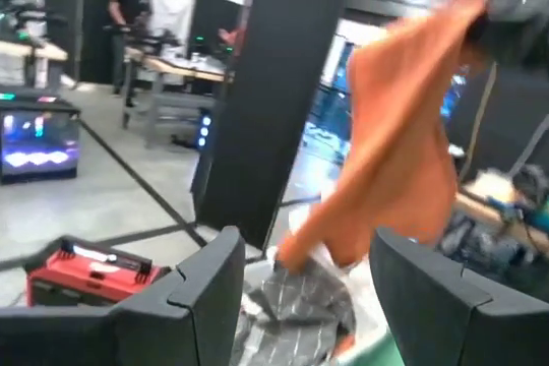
<question>Looking at this frame, how far are the fingertips from the grey cloth at (287, 336)? Tell me briefly.</question>
<answer>Roughly 38.4 cm.</answer>
